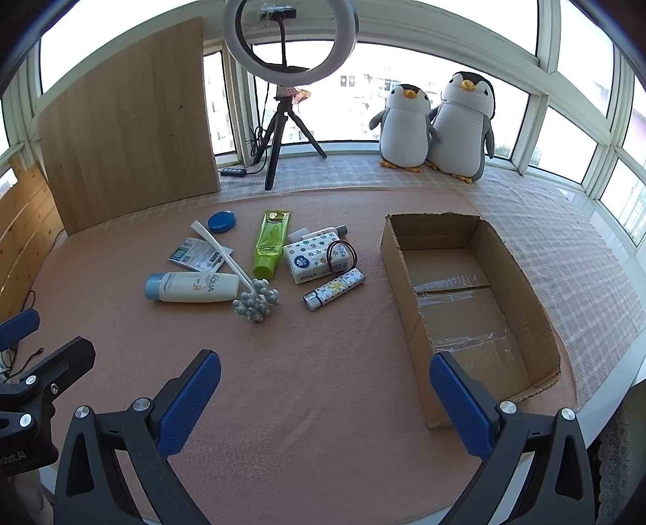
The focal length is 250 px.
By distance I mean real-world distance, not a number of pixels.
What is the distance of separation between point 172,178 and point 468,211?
63.2cm

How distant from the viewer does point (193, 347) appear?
26.3 centimetres

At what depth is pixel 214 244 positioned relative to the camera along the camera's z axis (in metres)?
0.350

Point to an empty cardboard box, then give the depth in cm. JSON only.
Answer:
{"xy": [464, 311], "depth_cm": 28.8}

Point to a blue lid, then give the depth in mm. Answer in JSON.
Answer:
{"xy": [221, 221], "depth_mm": 393}

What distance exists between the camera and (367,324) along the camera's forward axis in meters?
0.286

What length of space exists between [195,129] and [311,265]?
0.379 meters

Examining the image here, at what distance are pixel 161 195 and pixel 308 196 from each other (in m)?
0.341

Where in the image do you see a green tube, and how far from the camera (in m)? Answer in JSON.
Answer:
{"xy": [271, 243], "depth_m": 0.353}

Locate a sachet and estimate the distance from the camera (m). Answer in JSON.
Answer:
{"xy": [199, 253], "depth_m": 0.351}

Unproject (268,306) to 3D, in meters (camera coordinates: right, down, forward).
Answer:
(-0.066, 0.032, 0.292)

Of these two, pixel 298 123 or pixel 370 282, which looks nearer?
pixel 370 282

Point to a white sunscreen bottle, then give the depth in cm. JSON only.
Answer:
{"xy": [193, 287], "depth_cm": 28.8}

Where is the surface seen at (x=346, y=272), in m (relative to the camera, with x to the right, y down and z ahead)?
(0.029, -0.010, 0.324)

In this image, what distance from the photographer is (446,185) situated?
505 mm

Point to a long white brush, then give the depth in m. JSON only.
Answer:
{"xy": [238, 273], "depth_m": 0.321}

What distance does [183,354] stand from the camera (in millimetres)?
257

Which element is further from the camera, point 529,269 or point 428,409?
point 529,269

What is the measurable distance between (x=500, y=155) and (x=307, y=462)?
1000 mm

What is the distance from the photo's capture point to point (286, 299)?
30.9 cm

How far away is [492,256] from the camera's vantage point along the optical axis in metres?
0.306

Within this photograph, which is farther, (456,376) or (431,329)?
(431,329)

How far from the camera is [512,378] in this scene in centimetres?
22.2
